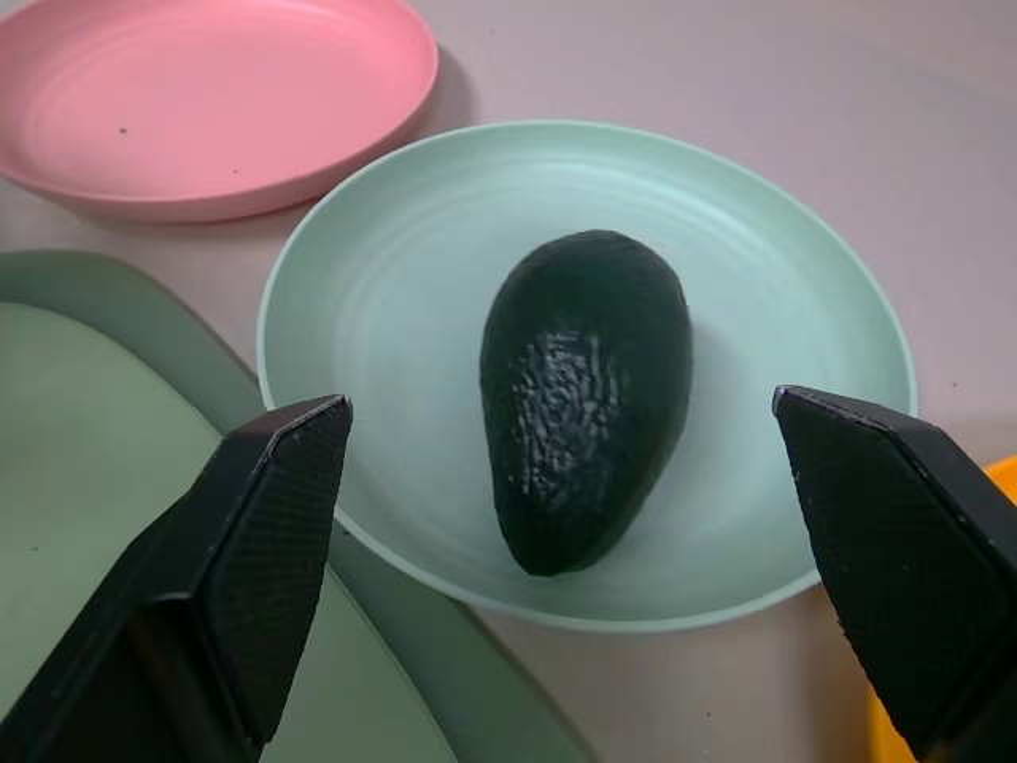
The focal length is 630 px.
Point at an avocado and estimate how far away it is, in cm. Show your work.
Pixel: (588, 333)
Opposite edges: (586, 232), (586, 566)
Size in the image = 566 - 232 = 334 px
Physical size: about 8.8 cm
Depth = focal length * physical size / size in the image = 630 * 8.8 / 334 = 16.6 cm
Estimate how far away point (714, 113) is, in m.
0.302
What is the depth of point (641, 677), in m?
0.151
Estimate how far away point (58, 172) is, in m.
0.252
